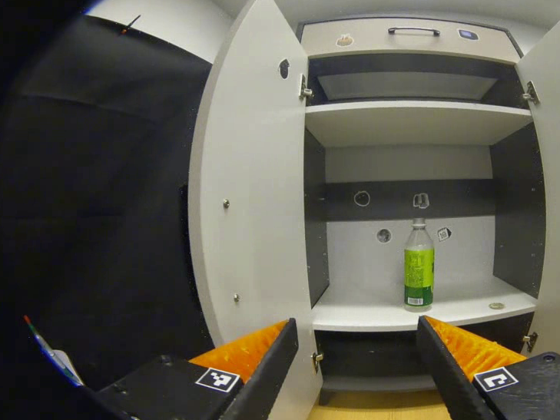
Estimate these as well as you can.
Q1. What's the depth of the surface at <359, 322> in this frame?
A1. 38.9 cm

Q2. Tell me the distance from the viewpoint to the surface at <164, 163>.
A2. 81.2 cm

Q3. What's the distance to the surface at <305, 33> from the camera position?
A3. 41.6 cm

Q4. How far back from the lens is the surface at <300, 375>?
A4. 31.9 cm

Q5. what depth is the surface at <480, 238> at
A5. 50.5 cm

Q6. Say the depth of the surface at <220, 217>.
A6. 21.4 cm

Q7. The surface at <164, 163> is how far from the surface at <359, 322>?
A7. 81.5 cm

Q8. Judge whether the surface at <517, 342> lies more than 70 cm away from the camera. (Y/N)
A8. N

